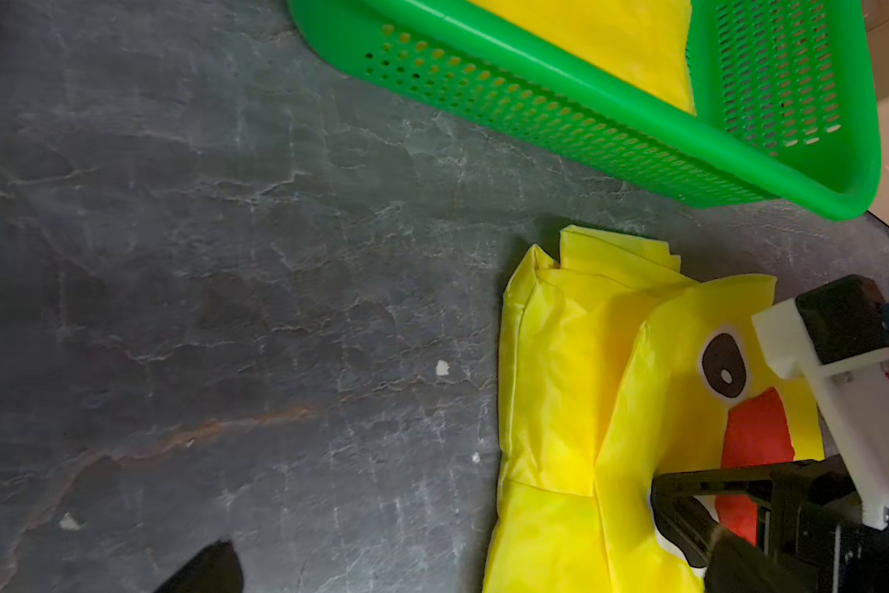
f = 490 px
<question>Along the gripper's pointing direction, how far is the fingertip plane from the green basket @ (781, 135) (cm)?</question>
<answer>Close to 28.5 cm.</answer>
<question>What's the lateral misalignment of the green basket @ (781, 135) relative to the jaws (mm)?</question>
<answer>It's 213 mm to the right.</answer>
